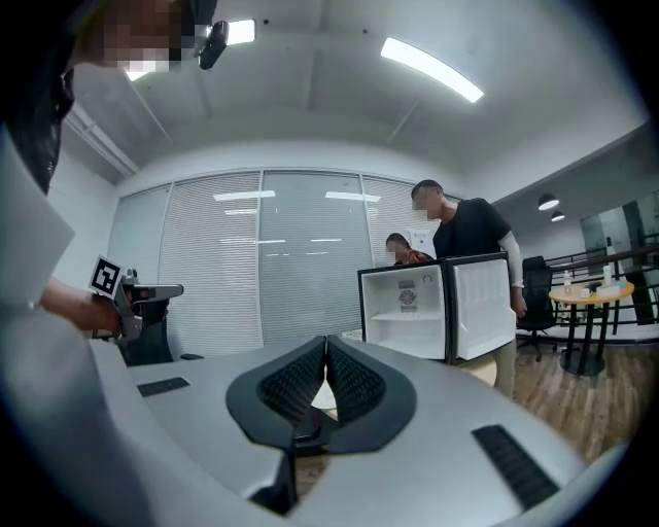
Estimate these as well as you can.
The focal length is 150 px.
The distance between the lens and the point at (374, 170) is 173.8 centimetres.
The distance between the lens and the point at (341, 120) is 180.2 centimetres.
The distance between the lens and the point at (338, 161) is 165.7 centimetres.
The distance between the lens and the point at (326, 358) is 10.1 centimetres.
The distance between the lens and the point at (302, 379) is 7.9 centimetres.
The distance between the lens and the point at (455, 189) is 202.7 centimetres.
